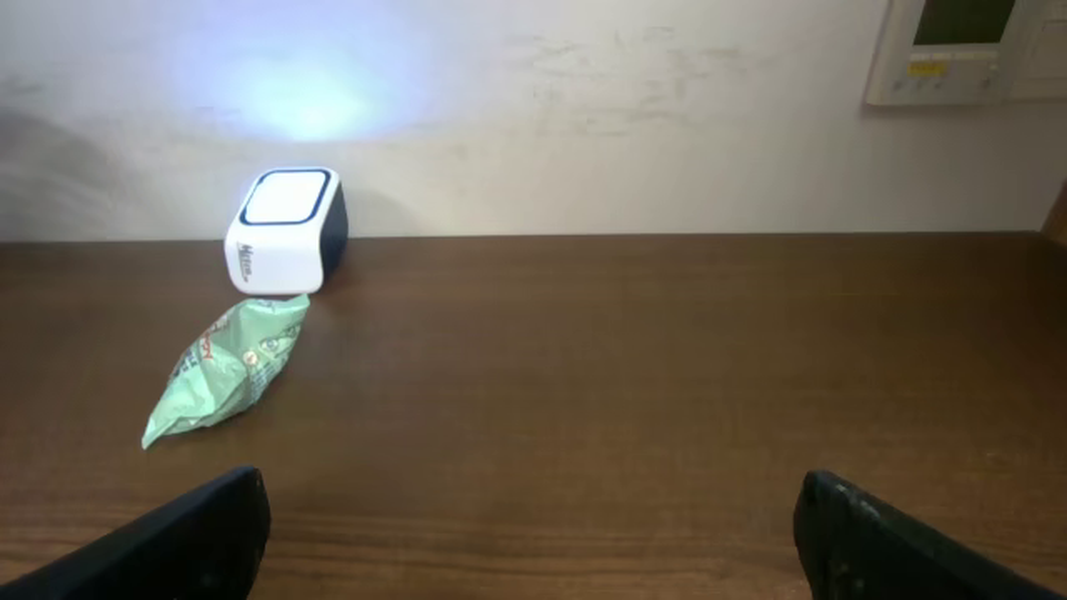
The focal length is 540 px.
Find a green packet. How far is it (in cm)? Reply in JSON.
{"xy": [230, 364], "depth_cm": 35.3}
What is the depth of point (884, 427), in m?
0.347
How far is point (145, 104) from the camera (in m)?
0.572
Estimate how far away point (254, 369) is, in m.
0.367
